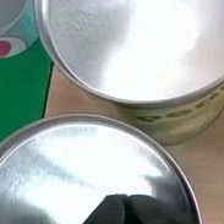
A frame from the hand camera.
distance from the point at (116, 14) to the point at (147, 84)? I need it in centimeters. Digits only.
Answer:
2.3
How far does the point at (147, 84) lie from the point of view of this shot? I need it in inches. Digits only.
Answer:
4.5
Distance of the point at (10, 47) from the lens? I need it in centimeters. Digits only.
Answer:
26.3
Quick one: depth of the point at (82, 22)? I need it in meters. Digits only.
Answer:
0.119
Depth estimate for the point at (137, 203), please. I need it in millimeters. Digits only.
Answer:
99
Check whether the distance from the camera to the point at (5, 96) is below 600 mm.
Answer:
yes
